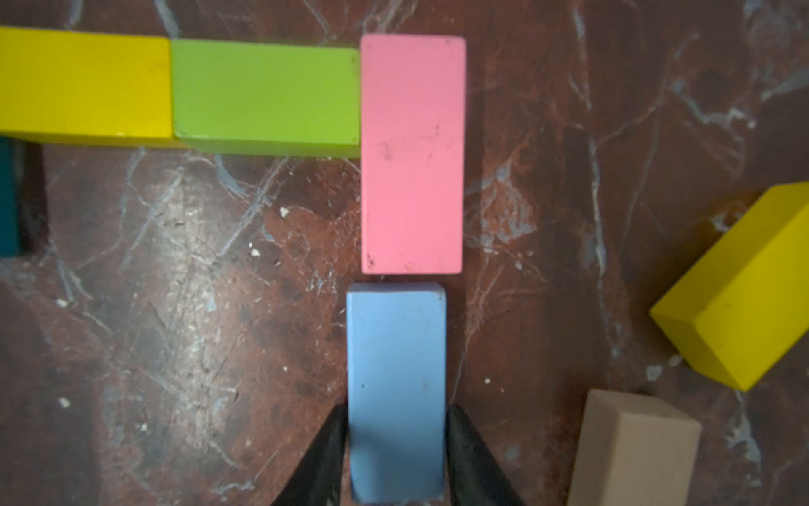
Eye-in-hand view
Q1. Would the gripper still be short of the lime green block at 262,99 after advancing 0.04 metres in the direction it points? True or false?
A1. False.

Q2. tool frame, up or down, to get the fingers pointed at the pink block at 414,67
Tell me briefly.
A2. Move up.

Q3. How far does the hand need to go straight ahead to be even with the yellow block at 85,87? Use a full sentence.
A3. Along the gripper's pointing direction, the yellow block at 85,87 lies ahead of the fingertips by 0.021 metres.

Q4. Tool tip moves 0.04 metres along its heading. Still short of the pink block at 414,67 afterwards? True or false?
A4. False.

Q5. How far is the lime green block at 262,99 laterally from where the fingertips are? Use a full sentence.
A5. The left/right gap between the gripper fingers and the lime green block at 262,99 measures 0.037 metres to the left.

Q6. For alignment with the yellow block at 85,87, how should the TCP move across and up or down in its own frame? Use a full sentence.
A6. The gripper should go 0.082 metres to the left and 0.091 metres up.

